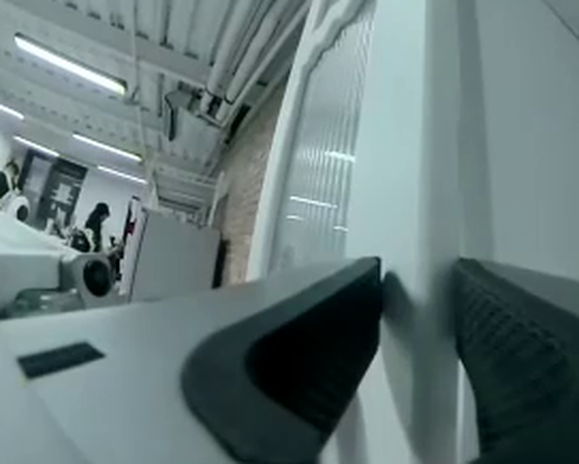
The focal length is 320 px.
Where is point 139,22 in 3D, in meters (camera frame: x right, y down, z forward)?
(-1.412, -1.599, 2.475)

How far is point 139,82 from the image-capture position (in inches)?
132.39

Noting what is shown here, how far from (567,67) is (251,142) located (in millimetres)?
2481

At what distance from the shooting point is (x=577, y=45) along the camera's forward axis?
0.593 feet

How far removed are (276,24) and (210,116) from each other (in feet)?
5.650

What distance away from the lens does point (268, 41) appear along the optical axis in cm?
173.7

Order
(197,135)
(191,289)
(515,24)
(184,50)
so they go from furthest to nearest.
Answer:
(197,135) → (184,50) → (191,289) → (515,24)

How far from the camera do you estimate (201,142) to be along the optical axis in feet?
13.754

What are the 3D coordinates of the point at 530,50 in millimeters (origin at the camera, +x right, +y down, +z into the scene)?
(152, -111, 145)

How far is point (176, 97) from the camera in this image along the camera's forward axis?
340.8 centimetres

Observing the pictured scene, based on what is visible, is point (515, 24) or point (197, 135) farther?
point (197, 135)

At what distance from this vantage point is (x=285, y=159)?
313mm

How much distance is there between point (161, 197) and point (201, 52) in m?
1.751

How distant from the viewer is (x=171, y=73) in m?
2.849

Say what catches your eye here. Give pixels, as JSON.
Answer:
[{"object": "cabinet door", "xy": [430, 60]}]

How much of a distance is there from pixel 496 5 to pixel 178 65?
10.608 ft

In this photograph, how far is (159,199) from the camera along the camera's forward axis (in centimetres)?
390.4
